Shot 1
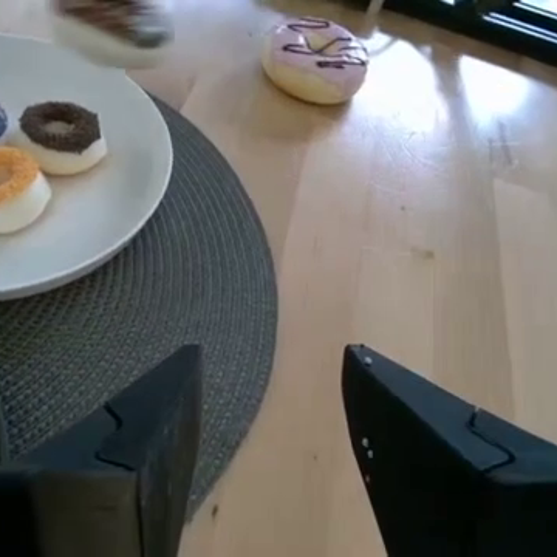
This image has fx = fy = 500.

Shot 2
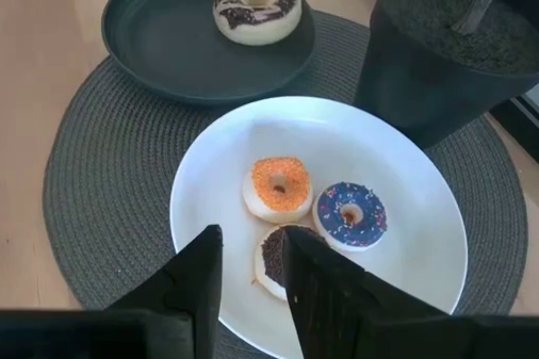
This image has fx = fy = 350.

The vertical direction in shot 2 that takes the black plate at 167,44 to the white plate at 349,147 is down.
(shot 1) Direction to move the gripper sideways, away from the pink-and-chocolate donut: left.
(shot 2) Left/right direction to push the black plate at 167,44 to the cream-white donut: right.
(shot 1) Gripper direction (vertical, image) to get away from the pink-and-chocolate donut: down.
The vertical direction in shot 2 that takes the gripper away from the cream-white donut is down.
